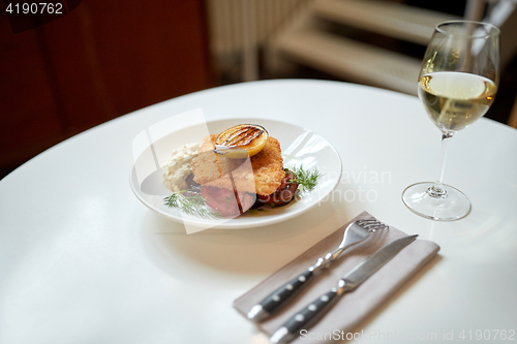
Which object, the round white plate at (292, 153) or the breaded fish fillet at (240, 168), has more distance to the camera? round white plate
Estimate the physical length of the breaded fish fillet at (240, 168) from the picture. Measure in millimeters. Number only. 110
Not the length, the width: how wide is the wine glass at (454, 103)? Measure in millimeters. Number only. 79
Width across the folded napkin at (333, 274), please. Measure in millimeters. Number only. 94
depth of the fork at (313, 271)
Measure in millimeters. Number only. 550
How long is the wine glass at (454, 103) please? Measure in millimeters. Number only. 228
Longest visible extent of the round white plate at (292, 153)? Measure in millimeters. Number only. 273
